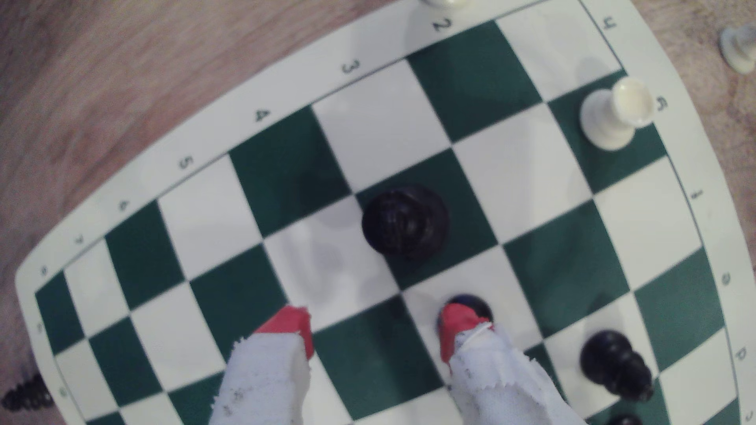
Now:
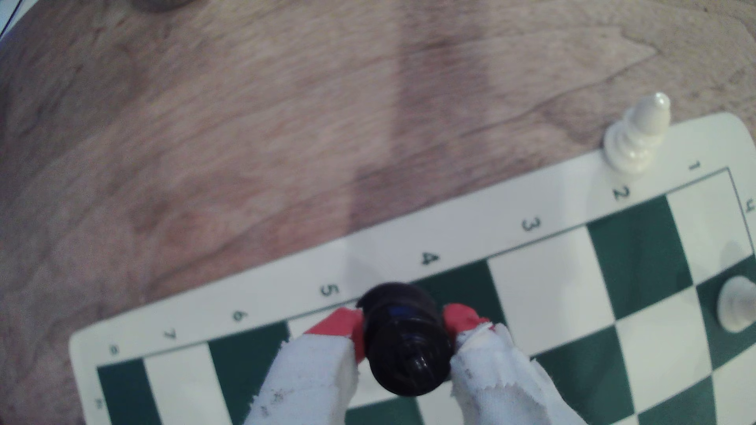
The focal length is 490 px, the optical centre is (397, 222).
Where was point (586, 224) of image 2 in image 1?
[406, 57]
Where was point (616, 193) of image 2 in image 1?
[436, 25]
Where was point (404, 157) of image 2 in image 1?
[239, 38]
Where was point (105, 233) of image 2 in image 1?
[32, 173]
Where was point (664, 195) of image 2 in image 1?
[493, 21]
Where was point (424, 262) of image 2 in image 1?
[258, 119]
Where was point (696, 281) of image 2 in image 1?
[546, 98]
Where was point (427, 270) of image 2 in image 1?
[260, 125]
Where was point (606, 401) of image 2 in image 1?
[461, 231]
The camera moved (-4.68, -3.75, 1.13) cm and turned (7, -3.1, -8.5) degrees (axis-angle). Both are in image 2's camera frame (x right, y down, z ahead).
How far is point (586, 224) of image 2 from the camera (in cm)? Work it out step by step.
Same point in image 1: (406, 57)
Lens distortion: too large to triangulate
Depth ≈ 16.1 cm
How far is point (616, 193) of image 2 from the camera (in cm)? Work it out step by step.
Same point in image 1: (436, 25)
Lens distortion: too large to triangulate
Depth ≈ 16.1 cm
